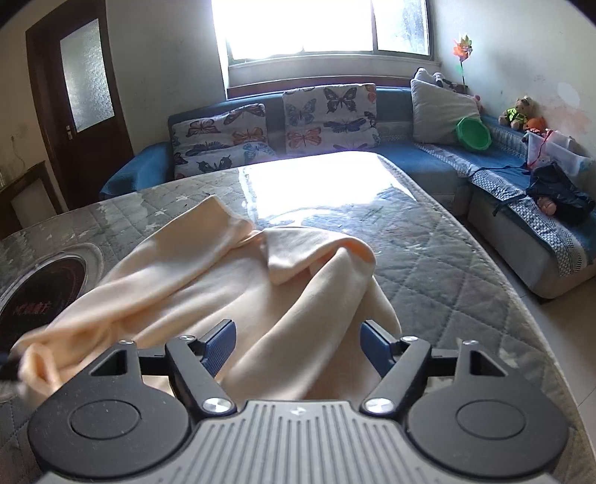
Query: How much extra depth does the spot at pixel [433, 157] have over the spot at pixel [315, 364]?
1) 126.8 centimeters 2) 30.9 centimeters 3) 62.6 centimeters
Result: 1) 126.8 centimeters
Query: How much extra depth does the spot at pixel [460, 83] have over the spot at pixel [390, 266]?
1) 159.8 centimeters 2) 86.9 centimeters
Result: 1) 159.8 centimeters
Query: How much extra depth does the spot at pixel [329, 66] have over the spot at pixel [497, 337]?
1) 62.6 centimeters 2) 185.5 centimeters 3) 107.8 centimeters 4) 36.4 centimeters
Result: 2) 185.5 centimeters
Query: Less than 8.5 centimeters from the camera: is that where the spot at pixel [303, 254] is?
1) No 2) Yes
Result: 1) No
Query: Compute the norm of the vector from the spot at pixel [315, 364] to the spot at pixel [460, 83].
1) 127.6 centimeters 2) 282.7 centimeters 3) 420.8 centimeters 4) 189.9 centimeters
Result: 2) 282.7 centimeters
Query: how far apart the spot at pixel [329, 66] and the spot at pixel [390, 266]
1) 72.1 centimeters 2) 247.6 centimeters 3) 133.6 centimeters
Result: 2) 247.6 centimeters
